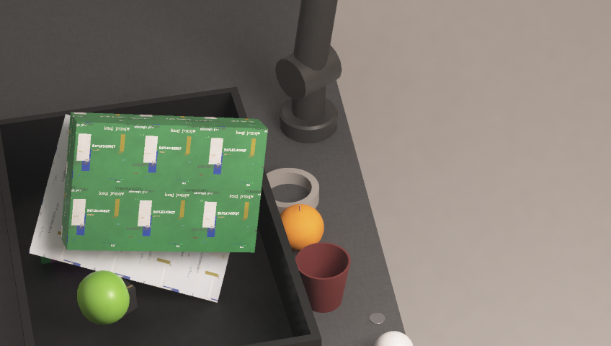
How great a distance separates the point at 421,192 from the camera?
3.983 meters

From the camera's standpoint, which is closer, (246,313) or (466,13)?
(246,313)

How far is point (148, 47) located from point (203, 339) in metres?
0.757

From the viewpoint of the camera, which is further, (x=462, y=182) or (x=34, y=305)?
(x=462, y=182)

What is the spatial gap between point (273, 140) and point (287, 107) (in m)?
0.063

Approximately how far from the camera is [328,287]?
2638mm

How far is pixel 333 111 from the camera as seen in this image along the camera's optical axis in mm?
3010

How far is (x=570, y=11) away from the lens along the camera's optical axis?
14.860 ft

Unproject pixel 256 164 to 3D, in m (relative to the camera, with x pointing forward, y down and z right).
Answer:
(2.609, -0.012, -0.072)

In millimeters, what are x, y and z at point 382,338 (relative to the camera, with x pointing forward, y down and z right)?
(2565, 237, 110)

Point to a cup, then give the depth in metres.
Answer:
(323, 274), 2.712 metres

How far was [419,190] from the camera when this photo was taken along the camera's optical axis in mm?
3987

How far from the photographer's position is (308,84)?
2917 mm

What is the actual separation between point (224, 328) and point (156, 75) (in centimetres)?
65.5

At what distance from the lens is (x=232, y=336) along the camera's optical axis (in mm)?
2641

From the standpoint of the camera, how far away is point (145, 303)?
2.697 metres

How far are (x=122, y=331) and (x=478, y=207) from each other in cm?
145.3
